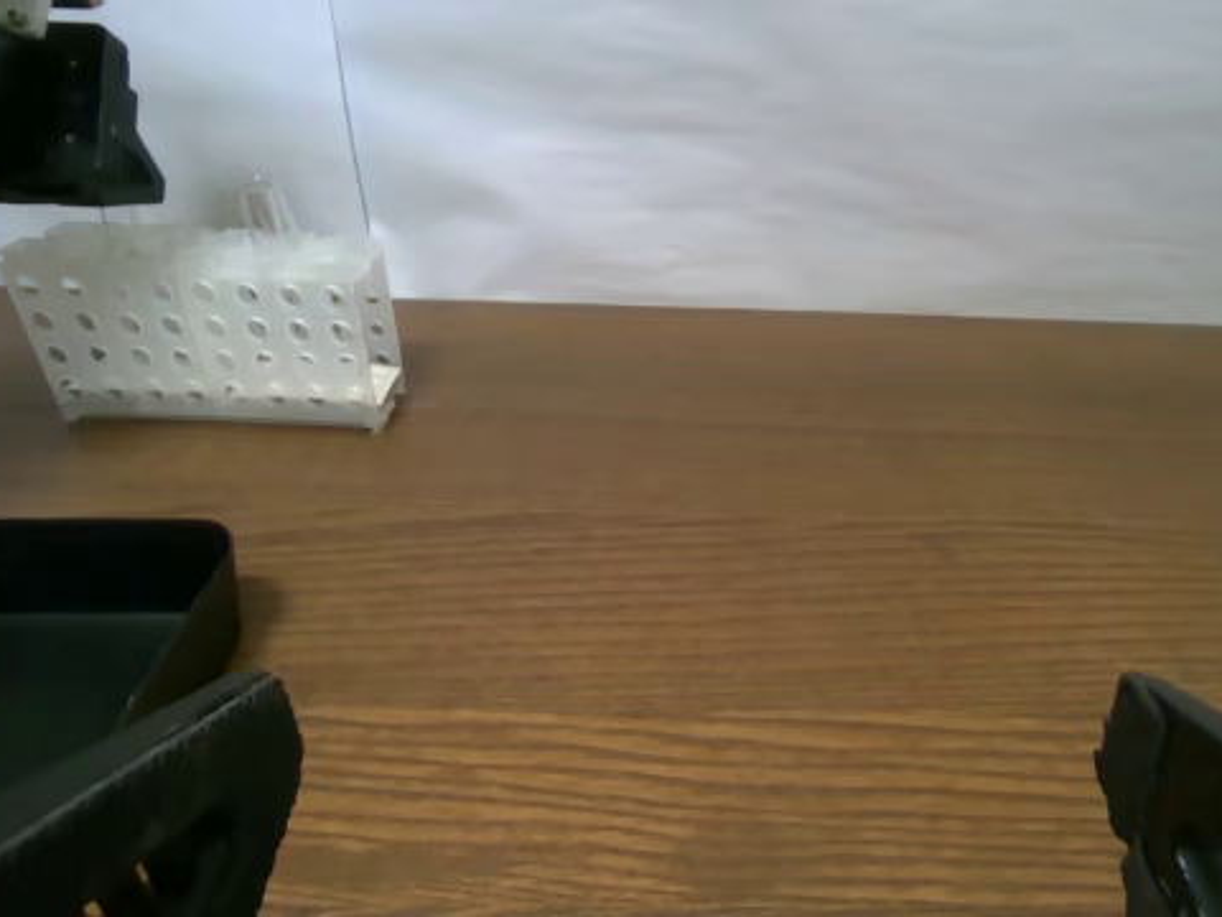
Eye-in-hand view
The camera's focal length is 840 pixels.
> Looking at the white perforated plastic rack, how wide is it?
I'd say 10.2 cm.
